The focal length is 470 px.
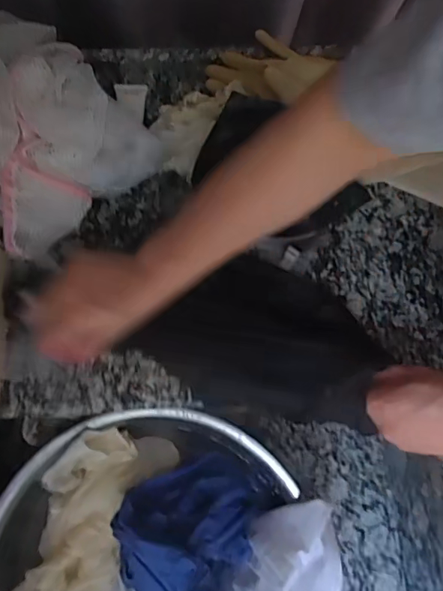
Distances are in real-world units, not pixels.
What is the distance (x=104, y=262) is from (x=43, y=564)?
35.2cm

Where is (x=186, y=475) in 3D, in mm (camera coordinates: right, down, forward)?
(-40, 200, 546)

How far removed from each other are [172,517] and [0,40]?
0.524 meters

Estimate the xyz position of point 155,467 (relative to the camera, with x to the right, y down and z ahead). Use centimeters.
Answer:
(-7.9, 20.2, 57.0)

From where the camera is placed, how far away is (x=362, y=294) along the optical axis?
1.671ft

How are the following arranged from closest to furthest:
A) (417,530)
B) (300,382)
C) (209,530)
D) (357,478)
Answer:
(300,382) < (209,530) < (417,530) < (357,478)

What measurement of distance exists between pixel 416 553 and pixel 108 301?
46.8 centimetres

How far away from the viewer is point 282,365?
45.4 cm

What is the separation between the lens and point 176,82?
53.2 centimetres

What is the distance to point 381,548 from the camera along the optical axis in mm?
622

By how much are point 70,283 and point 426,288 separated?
36.9 centimetres

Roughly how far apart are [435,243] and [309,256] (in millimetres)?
145

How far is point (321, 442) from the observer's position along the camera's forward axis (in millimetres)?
639

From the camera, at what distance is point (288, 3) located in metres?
0.638

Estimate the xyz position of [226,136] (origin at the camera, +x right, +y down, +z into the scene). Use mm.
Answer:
(5, -150, 438)

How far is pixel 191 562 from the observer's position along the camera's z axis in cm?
48.1

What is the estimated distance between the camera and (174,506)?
0.519 metres

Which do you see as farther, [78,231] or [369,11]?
[369,11]

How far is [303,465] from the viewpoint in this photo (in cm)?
62.8

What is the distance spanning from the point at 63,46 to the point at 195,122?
0.519 ft

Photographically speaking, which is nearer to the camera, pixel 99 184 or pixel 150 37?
pixel 99 184

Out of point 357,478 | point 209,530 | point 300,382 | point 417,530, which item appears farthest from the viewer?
point 357,478

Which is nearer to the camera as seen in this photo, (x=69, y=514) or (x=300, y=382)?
(x=300, y=382)
